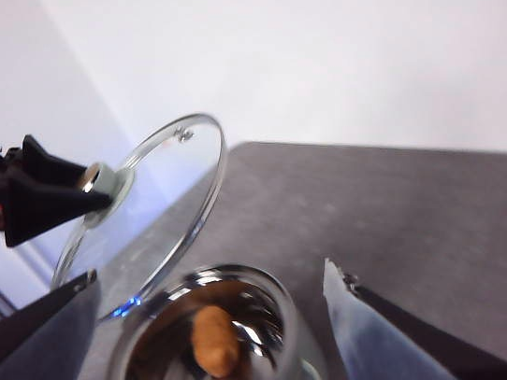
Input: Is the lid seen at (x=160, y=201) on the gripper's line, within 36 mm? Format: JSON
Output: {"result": false}
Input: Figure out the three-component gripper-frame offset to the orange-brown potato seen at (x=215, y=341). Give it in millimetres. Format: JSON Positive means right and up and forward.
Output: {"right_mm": 1, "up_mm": -275, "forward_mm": 301}
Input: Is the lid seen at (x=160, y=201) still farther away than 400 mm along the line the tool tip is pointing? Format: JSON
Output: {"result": false}
